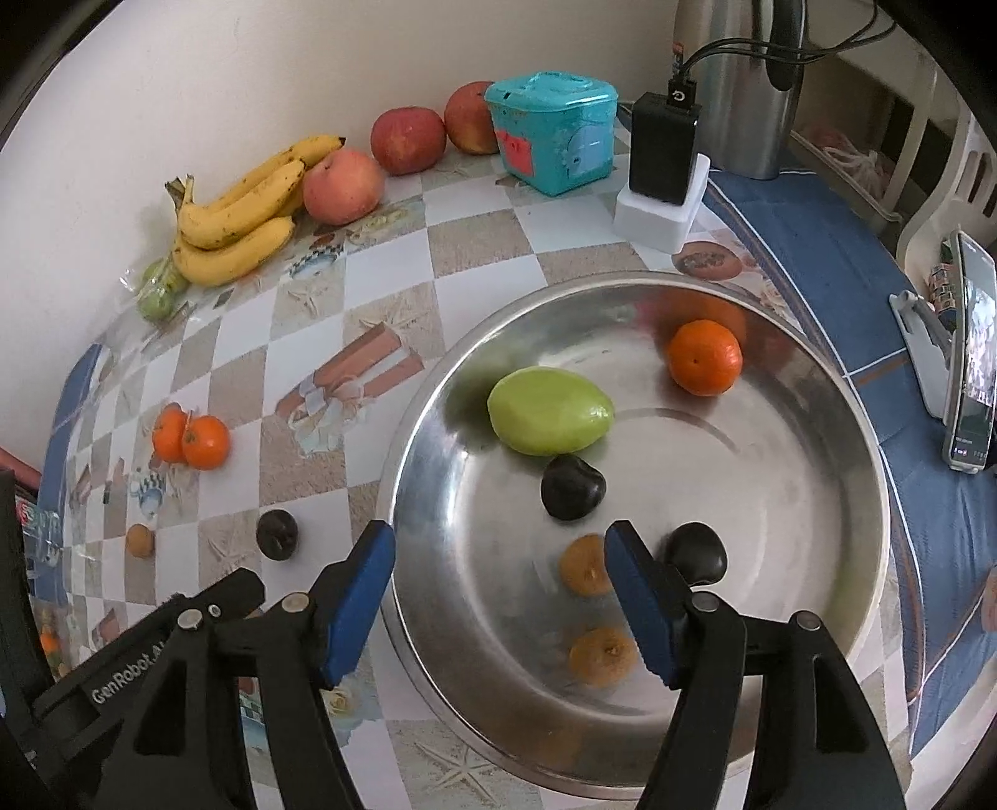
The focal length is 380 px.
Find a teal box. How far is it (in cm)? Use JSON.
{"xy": [552, 134], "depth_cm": 20.1}
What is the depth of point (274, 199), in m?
0.25
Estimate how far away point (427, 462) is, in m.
0.16
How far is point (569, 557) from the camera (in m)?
0.14
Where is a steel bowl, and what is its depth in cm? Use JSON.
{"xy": [780, 500], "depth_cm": 14.7}
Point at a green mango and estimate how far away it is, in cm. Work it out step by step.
Location: (547, 411)
Edges: (486, 408), (614, 415)
Apparent size = sqrt((614 - 486)^2 + (415 - 408)^2) = 128 px
True size ≈ 5.4 cm
Distance from the camera = focal length * true size / apparent size = 380 * 5.4 / 128 = 16.0 cm
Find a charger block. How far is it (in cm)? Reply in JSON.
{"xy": [660, 149], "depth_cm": 16.0}
